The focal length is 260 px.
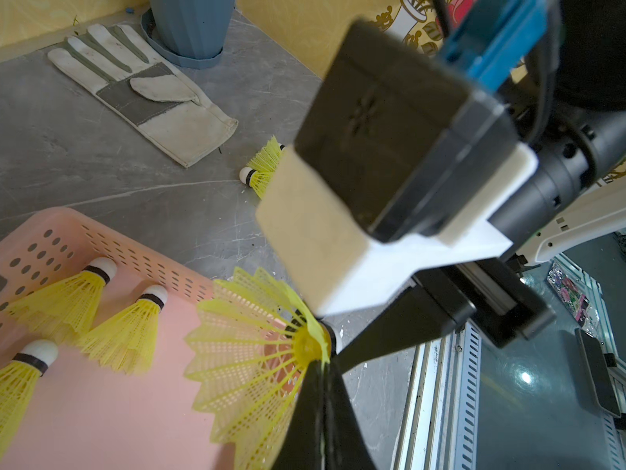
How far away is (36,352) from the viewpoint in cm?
23.9

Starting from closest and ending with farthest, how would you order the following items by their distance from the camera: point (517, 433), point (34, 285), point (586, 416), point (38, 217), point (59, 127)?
point (38, 217)
point (34, 285)
point (59, 127)
point (517, 433)
point (586, 416)

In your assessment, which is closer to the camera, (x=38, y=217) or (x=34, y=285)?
(x=38, y=217)

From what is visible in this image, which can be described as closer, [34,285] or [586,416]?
[34,285]

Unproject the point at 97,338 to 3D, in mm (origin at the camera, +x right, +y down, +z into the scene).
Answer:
(-204, 91, 256)

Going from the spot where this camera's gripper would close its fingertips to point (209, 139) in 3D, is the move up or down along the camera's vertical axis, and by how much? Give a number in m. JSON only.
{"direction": "up", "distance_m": 0.192}

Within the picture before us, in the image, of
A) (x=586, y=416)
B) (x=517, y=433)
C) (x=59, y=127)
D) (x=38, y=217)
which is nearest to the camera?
(x=38, y=217)

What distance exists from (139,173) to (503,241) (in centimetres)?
41.4

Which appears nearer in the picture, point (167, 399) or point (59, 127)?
point (167, 399)

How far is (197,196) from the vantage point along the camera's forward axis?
38.1 centimetres

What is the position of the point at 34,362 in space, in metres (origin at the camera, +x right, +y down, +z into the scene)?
(-0.241, 0.103, 0.235)

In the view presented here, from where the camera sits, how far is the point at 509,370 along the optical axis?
491mm

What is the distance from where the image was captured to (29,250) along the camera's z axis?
0.230 metres

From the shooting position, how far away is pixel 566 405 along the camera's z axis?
515 millimetres

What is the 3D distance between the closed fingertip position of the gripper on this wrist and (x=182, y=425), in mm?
265

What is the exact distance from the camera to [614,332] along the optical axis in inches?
27.79

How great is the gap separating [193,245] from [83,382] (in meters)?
0.163

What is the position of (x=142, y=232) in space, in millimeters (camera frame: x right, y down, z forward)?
(-214, -4, 333)

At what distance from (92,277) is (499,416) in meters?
0.612

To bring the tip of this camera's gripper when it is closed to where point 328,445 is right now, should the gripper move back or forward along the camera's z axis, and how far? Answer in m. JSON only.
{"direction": "back", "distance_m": 0.035}

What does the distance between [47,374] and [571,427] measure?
81.0cm

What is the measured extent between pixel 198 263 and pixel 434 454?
40.4 centimetres

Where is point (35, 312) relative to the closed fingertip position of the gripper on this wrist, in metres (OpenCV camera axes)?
(-0.242, 0.015, 0.137)

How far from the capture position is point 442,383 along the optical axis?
0.421 m

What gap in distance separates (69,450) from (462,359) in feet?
1.715

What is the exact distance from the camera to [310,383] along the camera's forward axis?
81 mm

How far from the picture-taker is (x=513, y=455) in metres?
0.421
